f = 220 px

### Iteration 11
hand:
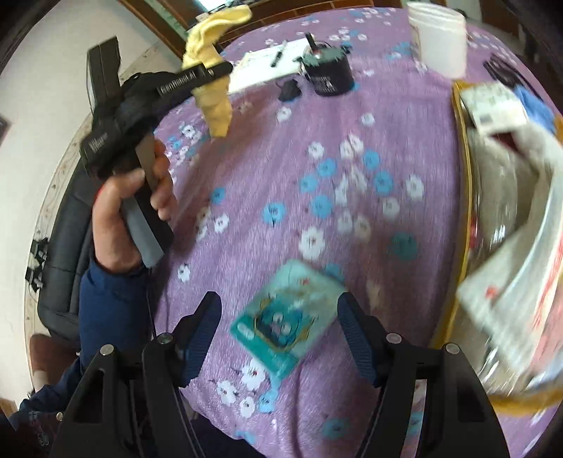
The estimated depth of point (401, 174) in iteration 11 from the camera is 16.0 cm.

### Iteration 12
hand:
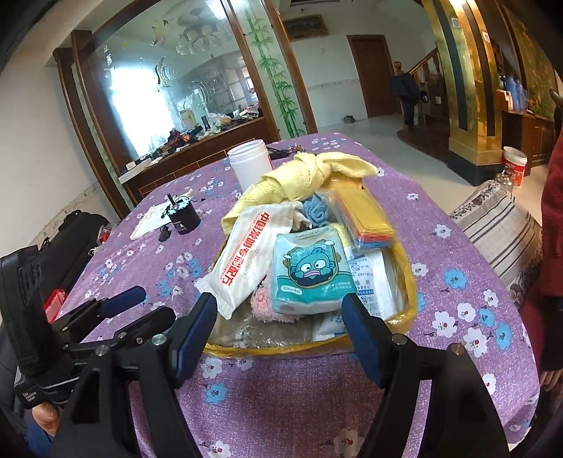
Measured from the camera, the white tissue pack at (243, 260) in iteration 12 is 19.5 cm away.
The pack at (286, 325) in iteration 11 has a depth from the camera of 15.9 cm.
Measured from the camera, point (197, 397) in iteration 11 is 16.8 cm away.
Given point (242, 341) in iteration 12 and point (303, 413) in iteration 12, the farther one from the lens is point (242, 341) in iteration 12.
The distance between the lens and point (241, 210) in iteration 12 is 24.3 cm.
